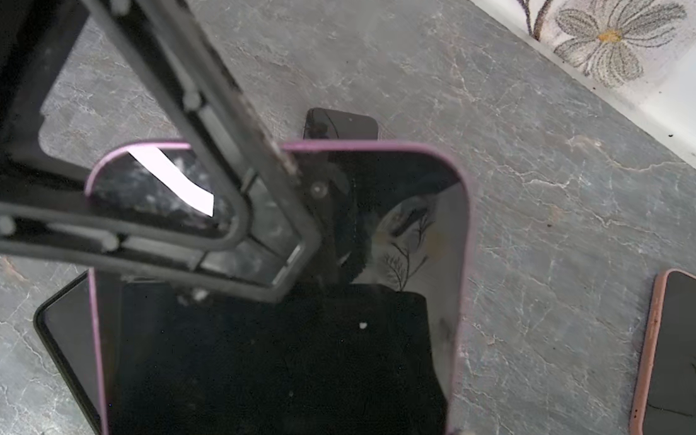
Query: If I'm looking through this camera, how far away is the spot at (538, 179)? No need to be exact.
Result: Around 446 mm.
Query: If I'm looking through this camera, how far away is the phone @ (404, 236)? No need to be exact.
Result: Around 88 mm.
Query: If I'm looking through this camera, how far away is the spot at (686, 427)? No need to be exact.
Result: Around 371 mm.
Query: If I'm looking through this camera, how far away is the spot at (72, 251)? No need to be exact.
Result: Around 62 mm.
